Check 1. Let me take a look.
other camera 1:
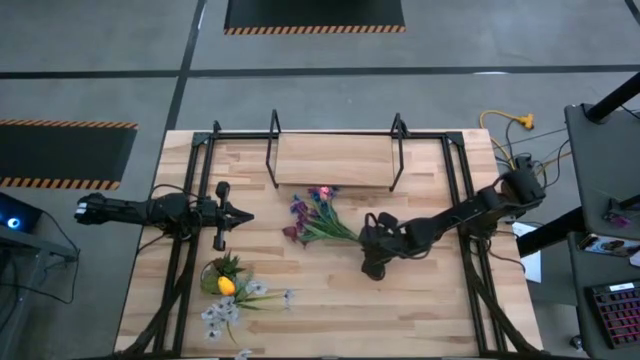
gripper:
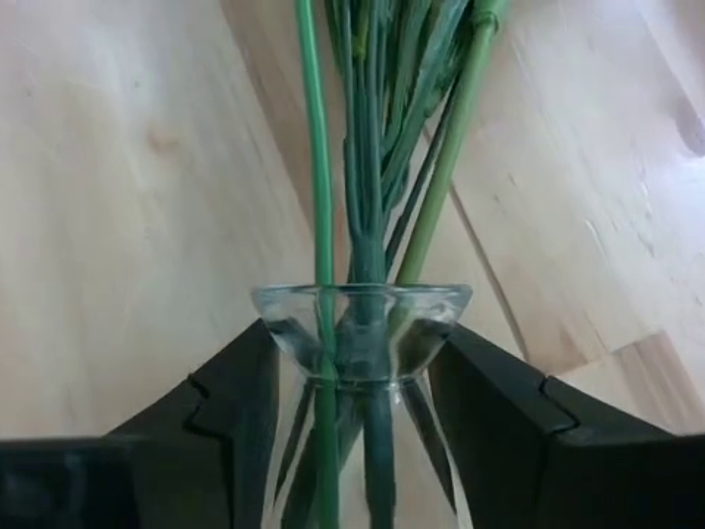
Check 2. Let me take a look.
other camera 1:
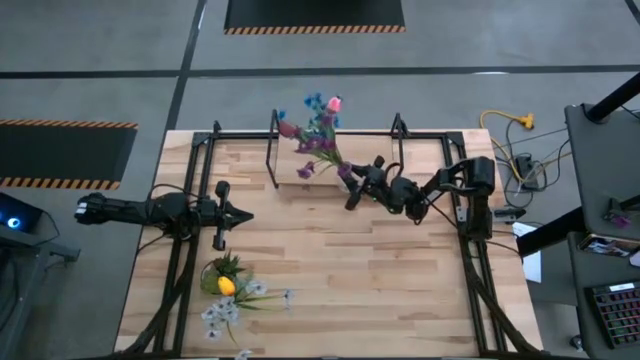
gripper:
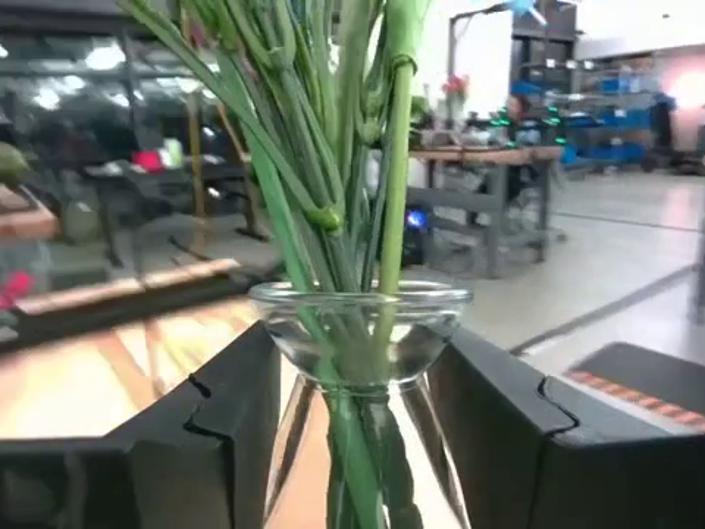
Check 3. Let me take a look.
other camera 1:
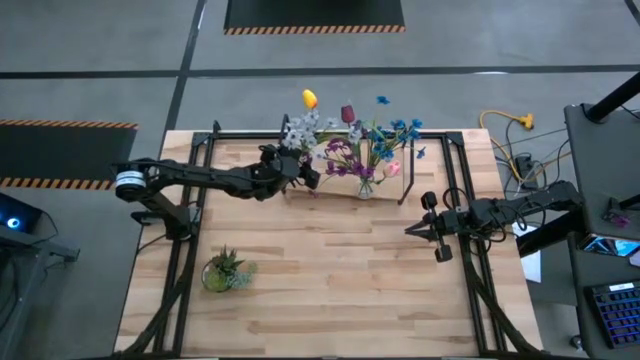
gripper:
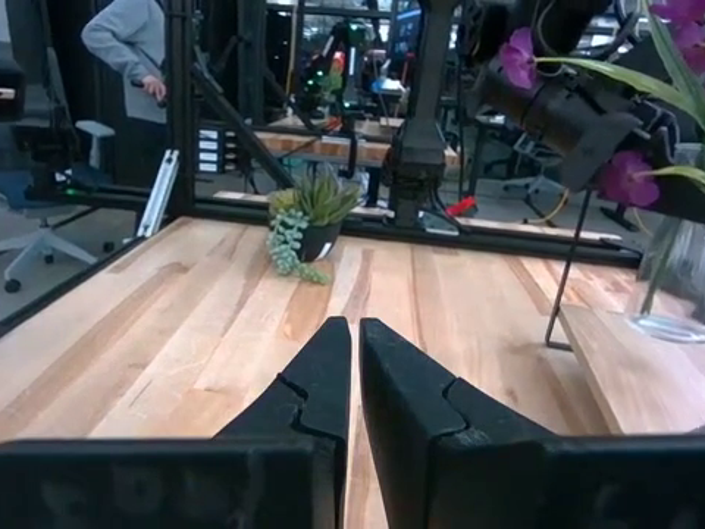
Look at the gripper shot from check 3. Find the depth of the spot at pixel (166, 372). Approx. 0.384 meters
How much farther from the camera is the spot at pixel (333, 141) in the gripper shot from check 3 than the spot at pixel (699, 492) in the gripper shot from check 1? 1.643 meters
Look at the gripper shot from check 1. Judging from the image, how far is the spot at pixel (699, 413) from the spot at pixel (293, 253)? Approx. 0.128 meters
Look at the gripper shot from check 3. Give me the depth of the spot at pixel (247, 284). Approx. 0.556 meters
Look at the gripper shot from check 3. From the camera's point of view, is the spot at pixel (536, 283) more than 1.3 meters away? No
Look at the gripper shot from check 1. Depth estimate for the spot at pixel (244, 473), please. Approx. 0.069 meters
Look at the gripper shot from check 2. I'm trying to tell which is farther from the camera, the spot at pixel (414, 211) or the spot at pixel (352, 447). The spot at pixel (414, 211)
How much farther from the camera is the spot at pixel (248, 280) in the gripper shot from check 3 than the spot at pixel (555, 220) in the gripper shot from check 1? 0.418 meters
